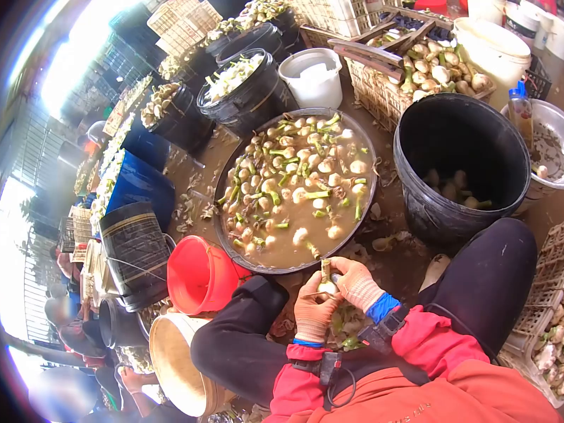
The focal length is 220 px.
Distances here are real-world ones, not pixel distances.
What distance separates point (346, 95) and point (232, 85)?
1.777 feet

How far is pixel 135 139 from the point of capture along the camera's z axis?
1800mm

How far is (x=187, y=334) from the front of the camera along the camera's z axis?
1.447ft

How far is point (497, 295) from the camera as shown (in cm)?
17.5

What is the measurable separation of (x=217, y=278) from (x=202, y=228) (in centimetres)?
49.1

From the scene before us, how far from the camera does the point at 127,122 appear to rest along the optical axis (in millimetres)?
1339

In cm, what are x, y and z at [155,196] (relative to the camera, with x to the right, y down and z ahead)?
(-82.8, -9.7, 125.0)

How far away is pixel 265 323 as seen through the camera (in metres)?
0.501

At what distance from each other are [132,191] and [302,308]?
1186 millimetres

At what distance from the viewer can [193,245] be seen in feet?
2.457

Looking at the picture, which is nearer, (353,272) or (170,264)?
(353,272)

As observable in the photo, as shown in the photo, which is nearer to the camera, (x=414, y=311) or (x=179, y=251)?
(x=414, y=311)

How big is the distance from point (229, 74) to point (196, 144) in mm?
652

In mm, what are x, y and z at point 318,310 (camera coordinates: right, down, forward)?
(63, 187, 377)

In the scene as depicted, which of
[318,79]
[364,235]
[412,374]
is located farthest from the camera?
[318,79]

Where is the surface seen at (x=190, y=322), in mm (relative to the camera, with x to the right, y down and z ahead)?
(-260, 291, 503)

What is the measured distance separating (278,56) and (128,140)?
1712mm

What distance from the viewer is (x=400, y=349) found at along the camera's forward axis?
26.9 centimetres

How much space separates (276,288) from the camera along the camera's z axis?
0.623 metres

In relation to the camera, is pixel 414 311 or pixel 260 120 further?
pixel 260 120

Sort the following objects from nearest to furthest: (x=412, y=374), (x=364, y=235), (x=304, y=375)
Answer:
1. (x=412, y=374)
2. (x=304, y=375)
3. (x=364, y=235)

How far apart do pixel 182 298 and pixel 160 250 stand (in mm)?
246

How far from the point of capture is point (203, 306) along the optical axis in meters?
0.597
